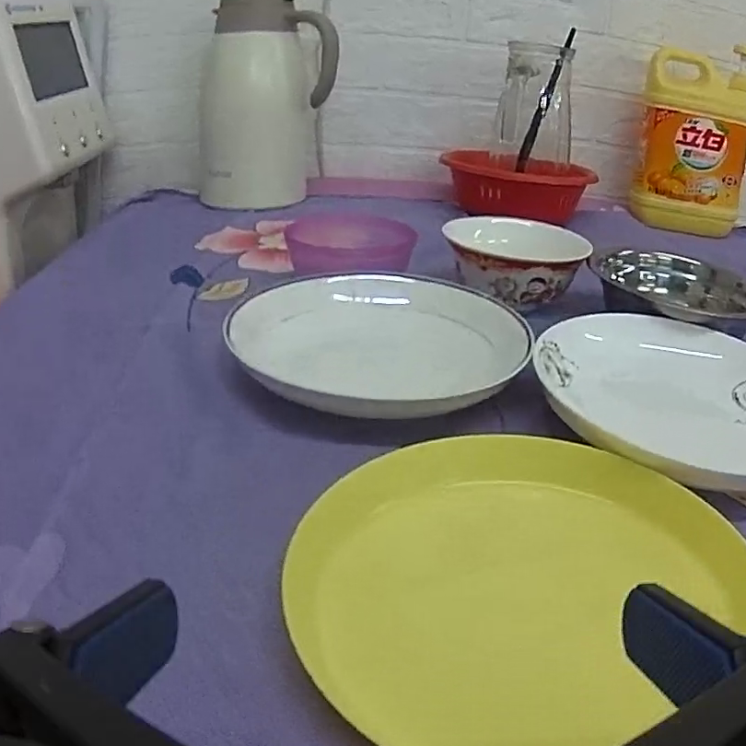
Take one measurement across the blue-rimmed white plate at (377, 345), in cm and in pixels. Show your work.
Physical size: about 16.8 cm
Edge pixels: (223, 341), (530, 352)
Size in the image = sqrt((530 - 223)^2 + (352 - 341)^2) = 307 px
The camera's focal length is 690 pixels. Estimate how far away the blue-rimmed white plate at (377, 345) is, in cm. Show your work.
Distance = focal length * physical size / size in the image = 690 * 16.8 / 307 = 37.8 cm
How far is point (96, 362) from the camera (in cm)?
38.9
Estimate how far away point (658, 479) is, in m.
0.286
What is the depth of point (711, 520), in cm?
26.6
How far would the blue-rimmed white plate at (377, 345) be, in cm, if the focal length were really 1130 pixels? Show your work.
Distance = focal length * physical size / size in the image = 1130 * 16.8 / 307 = 61.8 cm
